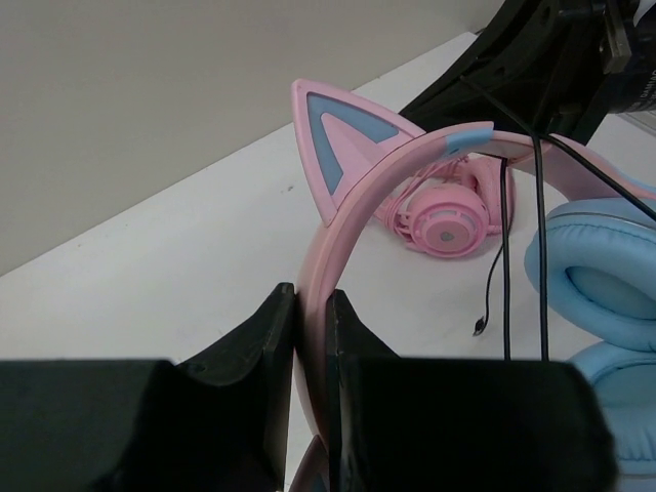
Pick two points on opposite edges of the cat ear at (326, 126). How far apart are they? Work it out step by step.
Real size ≈ 3.7 cm
Edges: (292, 91), (368, 171)
Size in the image = √((368 - 292)² + (171 - 91)²) = 110 px
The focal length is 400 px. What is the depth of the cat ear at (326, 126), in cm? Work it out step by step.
Depth = focal length × real size / size in the image = 400 × 3.7 / 110 = 13.5 cm
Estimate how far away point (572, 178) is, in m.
0.173
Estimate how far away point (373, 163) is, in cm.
14.0
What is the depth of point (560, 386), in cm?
3.3
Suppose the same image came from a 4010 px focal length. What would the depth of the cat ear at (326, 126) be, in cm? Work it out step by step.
Depth = focal length × real size / size in the image = 4010 × 3.7 / 110 = 134.9 cm
